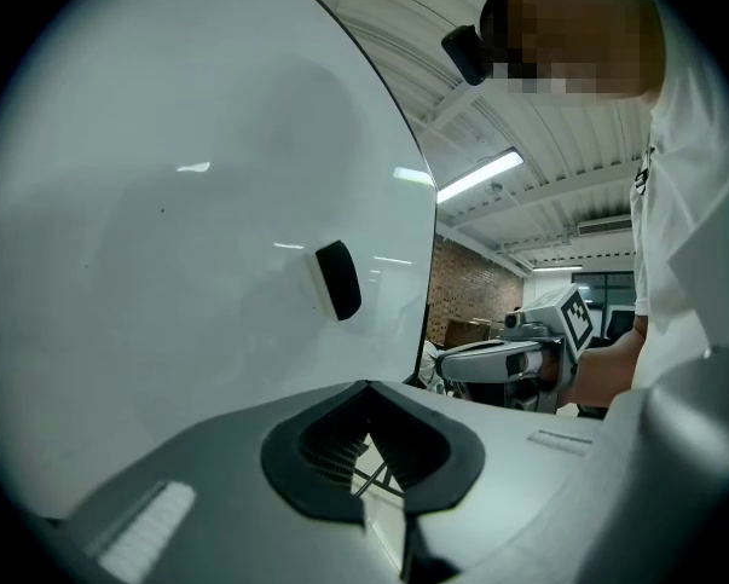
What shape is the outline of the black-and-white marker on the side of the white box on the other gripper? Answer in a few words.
Roughly square
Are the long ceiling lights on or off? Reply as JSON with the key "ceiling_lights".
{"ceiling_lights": "on"}
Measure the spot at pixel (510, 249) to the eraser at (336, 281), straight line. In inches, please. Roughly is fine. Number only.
202
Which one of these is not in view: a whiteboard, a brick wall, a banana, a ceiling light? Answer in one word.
Banana
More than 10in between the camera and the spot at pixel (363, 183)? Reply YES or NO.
YES
